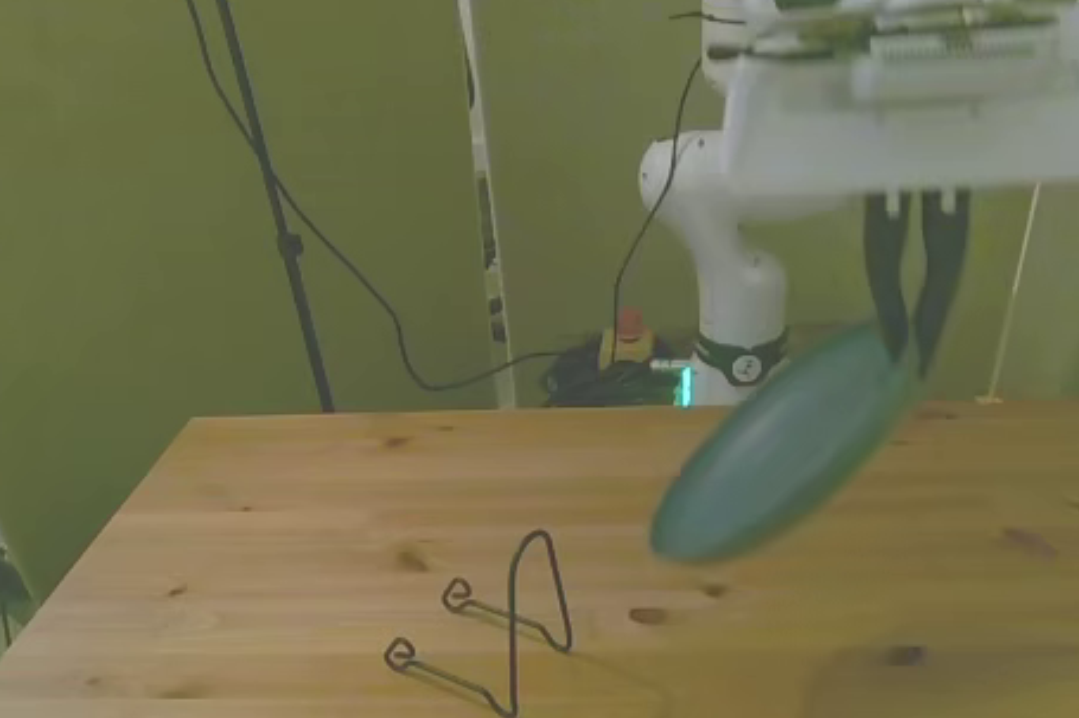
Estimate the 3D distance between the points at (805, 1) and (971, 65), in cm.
8.5
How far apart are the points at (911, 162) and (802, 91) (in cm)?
6.3
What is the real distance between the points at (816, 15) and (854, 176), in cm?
7.6
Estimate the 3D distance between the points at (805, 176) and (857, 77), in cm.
5.0
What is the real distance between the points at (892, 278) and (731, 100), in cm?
12.2
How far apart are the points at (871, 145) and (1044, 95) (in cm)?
8.0
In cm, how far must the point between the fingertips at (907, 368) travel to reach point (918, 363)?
1.3
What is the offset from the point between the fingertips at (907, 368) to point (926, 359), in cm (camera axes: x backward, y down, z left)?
1.4, -0.3, -0.6
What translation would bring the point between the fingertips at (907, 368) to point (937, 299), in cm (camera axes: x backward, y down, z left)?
2.6, -3.3, -0.8
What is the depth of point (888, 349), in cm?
49.4
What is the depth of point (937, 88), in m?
0.44
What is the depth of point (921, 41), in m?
0.43
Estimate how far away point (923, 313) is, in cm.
48.4
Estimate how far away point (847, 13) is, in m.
0.42
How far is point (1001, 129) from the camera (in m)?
0.44
